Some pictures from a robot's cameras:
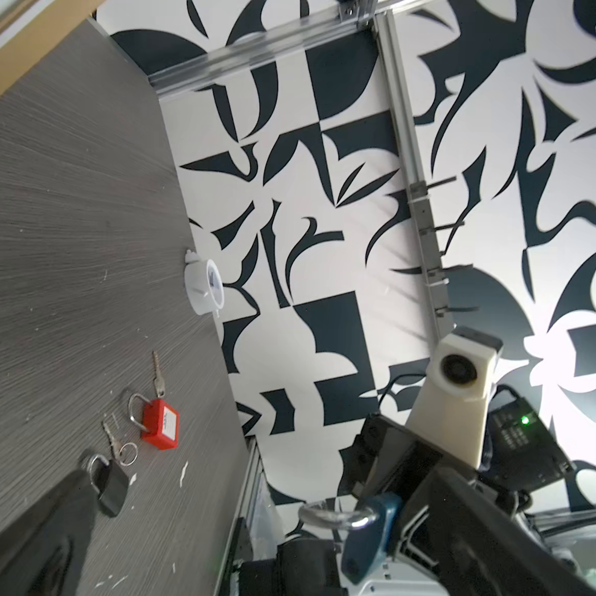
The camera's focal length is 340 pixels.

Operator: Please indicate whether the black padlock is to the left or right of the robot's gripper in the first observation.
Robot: left
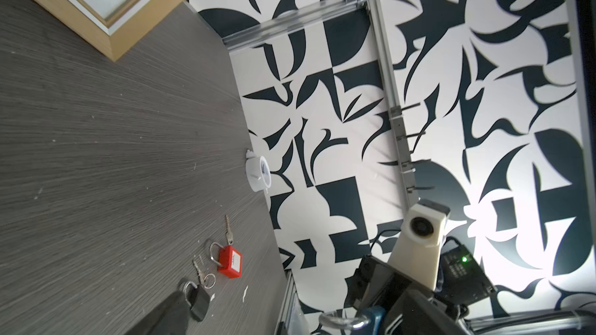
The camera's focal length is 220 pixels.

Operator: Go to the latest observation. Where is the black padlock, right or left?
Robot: left
